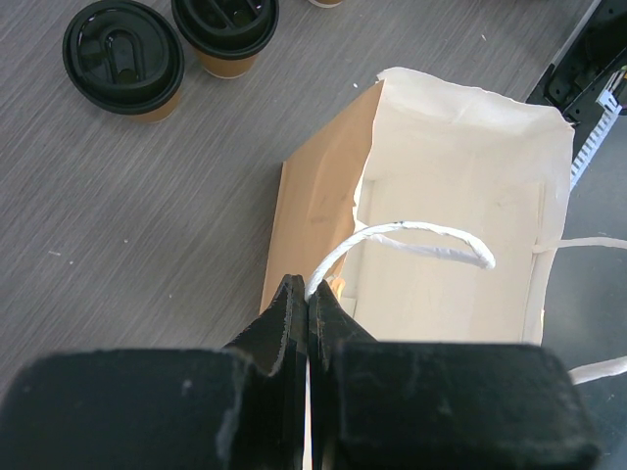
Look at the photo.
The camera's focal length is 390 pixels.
Less than 20 cm between the lens and pixel [7, 293]? (yes/no)
no

Say whether pixel [483, 65] is located less than 100 cm from the camera that shot this. (yes/no)
yes

Is the distance from the camera to pixel [603, 306] smaller than the distance from the camera to pixel [281, 38]? (yes/no)
no

Tell me the distance from the camera to pixel [195, 257].
That's 41.2 cm.

Which is more close to camera, pixel [168, 96] or pixel [574, 211]?
Closer: pixel [168, 96]

How far is it from pixel [195, 257] over to pixel [7, 293]?
Best guess: 18.1 cm.

